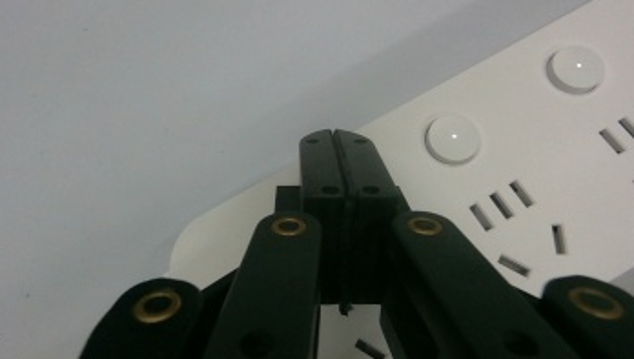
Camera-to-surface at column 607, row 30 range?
12.2 centimeters

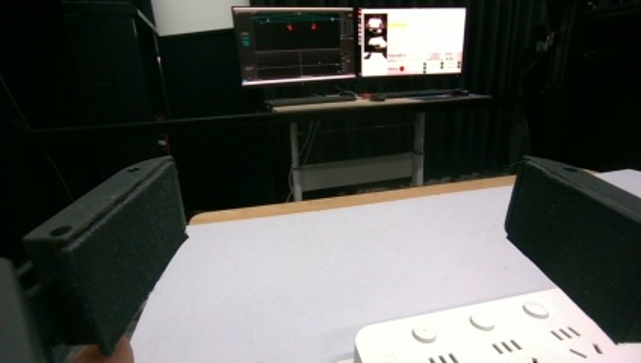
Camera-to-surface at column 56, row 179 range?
114.7 centimeters

